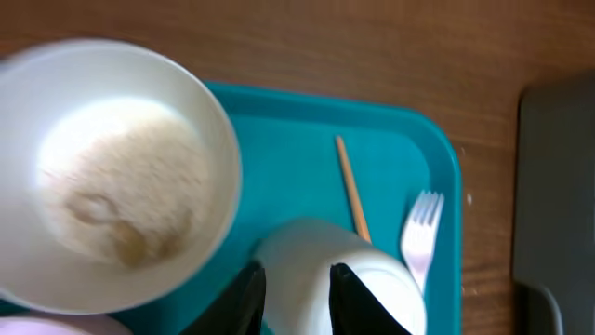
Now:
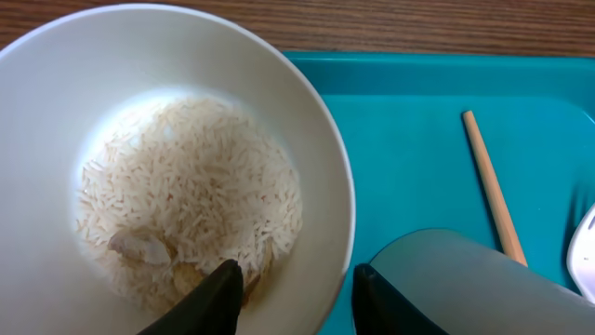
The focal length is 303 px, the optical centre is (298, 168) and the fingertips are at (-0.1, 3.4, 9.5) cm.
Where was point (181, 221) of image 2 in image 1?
[124, 191]
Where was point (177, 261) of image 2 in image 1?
[117, 219]
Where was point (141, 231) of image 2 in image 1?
[91, 196]
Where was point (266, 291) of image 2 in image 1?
[182, 247]
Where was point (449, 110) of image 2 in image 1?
[325, 134]
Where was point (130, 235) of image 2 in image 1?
[81, 198]
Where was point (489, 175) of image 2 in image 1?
[349, 180]
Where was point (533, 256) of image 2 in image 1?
[378, 238]
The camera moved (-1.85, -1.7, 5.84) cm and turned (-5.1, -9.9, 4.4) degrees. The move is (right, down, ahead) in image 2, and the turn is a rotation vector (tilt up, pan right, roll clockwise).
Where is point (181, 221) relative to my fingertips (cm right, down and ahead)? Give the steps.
In image 1: (124, 191)
Lens distortion: small
Corrected for the turn = (124, 191) rotated by (5.1, 9.9, -4.4) degrees = (190, 174)
Shift in y = 174 - 221 = -47 px
Pixels from centre = 174 - 168 = 6 px
Depth = (focal length · move down - pixels from centre · move ahead) / shift = (303 · (-1.7) - 6 · 5.84) / (-47) = (-515.1 - 35.04) / (-47) = -550.14 / (-47) = 11.7 cm
Right of the camera = (x - centre x) · depth / focal length = (181 - 298) · 11.7 / 303 = -4.5 cm
Down from the camera = (y - centre y) · depth / focal length = (221 - 168) · 11.7 / 303 = 2.0 cm
Offset = (right, down, depth) - fingertips = (-4.5, 2.0, 11.7) - (-0.1, 3.4, 9.5) = (-4.4, -1.4, 2.2) cm
Is that point where the fingertips would close? no
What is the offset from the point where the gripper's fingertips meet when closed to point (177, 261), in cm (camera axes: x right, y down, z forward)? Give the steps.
In image 1: (117, 219)
Lens distortion: small
Corrected for the turn = (117, 219) rotated by (5.1, 9.9, -4.4) degrees = (187, 199)
Shift in y = 199 - 261 = -62 px
Pixels from centre = 199 - 168 = 31 px
Depth = (focal length · move down - pixels from centre · move ahead) / shift = (303 · (-1.7) - 31 · 5.84) / (-62) = (-515.1 - 181.04) / (-62) = -696.14 / (-62) = 11.2 cm
Right of the camera = (x - centre x) · depth / focal length = (177 - 298) · 11.2 / 303 = -4.5 cm
Down from the camera = (y - centre y) · depth / focal length = (261 - 168) · 11.2 / 303 = 3.4 cm
Offset = (right, down, depth) - fingertips = (-4.5, 3.4, 11.2) - (-0.1, 3.4, 9.5) = (-4.4, 0.0, 1.7) cm
Is that point where the fingertips would close? maybe
